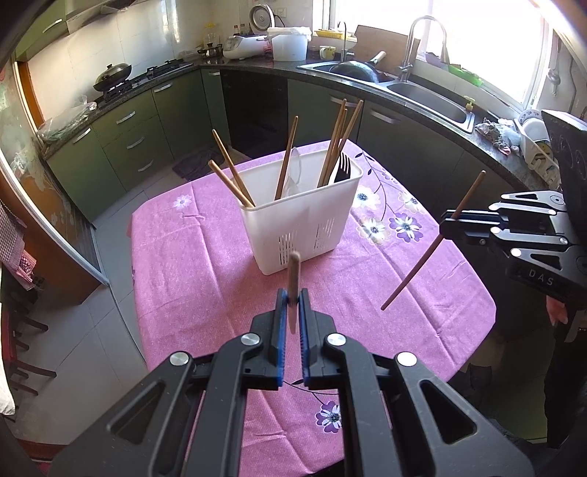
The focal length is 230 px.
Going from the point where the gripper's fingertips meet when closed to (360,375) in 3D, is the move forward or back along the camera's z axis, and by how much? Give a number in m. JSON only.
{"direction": "back", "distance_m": 0.070}

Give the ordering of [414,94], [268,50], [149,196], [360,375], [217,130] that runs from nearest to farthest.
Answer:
[360,375] → [414,94] → [268,50] → [149,196] → [217,130]

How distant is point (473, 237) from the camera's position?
5.02 inches

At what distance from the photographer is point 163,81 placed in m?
1.060

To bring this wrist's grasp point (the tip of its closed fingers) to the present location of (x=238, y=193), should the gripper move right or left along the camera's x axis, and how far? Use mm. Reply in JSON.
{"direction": "left", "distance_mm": 46}

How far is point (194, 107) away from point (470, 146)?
68.60 inches

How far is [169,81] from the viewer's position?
1097 millimetres

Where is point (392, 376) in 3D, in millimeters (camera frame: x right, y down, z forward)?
(36, 48, 63)

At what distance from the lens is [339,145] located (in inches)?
10.28

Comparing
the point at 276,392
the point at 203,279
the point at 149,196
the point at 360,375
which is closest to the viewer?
the point at 360,375

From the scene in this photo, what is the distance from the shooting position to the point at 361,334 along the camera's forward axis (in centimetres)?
29.0

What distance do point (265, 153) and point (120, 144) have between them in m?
1.051

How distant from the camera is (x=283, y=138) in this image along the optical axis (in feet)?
3.864

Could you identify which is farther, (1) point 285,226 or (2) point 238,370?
(1) point 285,226

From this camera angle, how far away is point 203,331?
11.48 inches

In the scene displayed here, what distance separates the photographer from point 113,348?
0.842m

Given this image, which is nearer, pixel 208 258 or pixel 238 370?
pixel 238 370

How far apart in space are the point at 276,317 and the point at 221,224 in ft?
1.099

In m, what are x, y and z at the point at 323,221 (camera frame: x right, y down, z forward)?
(0.040, -0.024, 0.279)

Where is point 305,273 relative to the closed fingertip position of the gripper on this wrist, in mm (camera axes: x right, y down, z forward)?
(23, 16, 216)

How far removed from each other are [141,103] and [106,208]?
833 mm

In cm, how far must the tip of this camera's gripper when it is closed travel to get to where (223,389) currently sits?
7.9

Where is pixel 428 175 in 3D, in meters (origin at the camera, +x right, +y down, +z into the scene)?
(0.505, -0.240, 0.697)

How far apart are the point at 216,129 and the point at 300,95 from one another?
103.8 centimetres

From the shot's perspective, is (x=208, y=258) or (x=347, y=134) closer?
(x=347, y=134)

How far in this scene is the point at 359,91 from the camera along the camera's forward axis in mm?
671

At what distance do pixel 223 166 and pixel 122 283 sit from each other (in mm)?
1137
